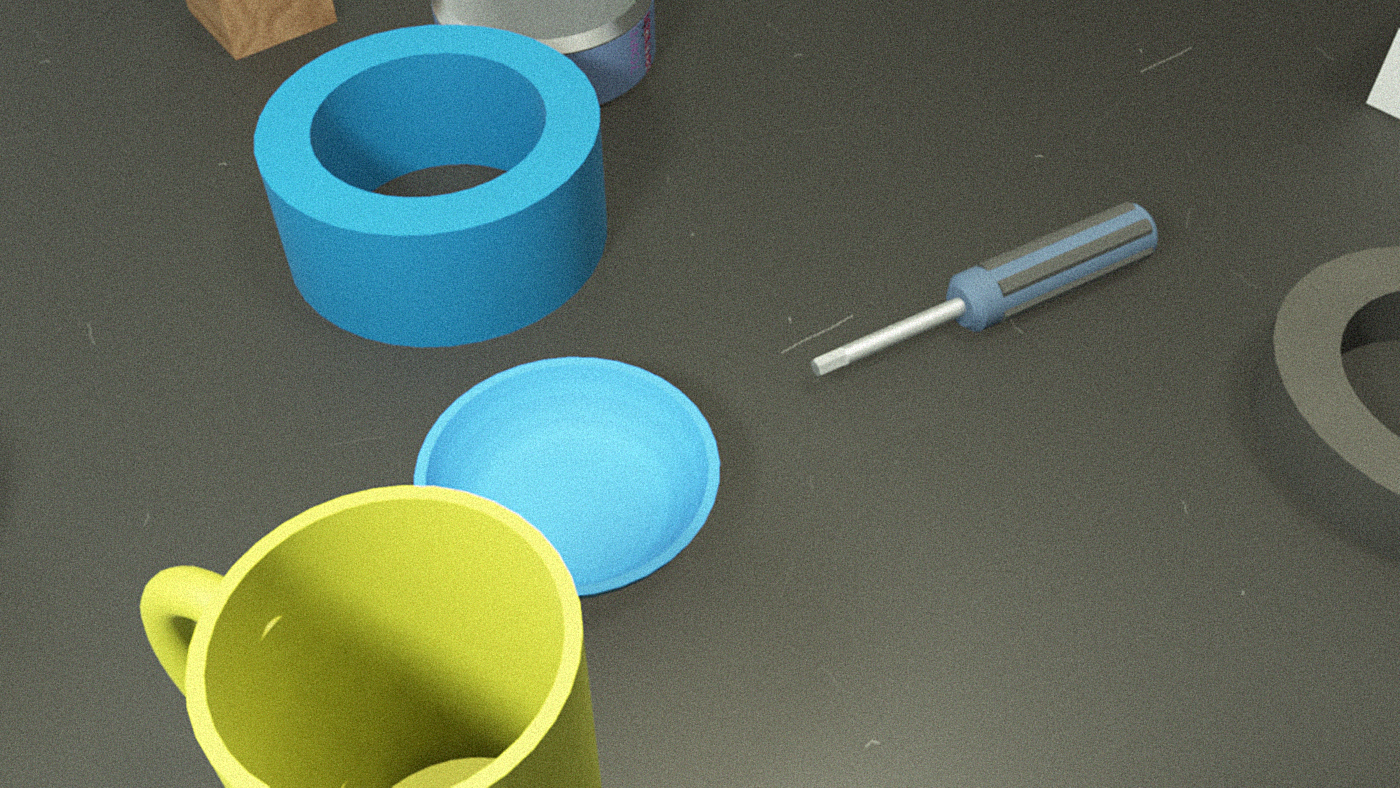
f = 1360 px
Given the mug at (385, 650) and the bowl at (583, 463), the farther one from the lens is the bowl.
The camera depth at the screwdriver at (1021, 280) is 43.1 cm.
Looking at point (253, 109) and point (987, 650), what sits nearer the lens is point (987, 650).
In camera coordinates, point (865, 342) has a depth of 42.1 cm.
Relative to the camera, point (226, 466) sits at a depth of 40.6 cm.
Between point (91, 719) and point (415, 288), the one that lies farther from the camera is point (415, 288).
Point (253, 109) and the bowl at (583, 463) sit about 22.4 cm from each other.
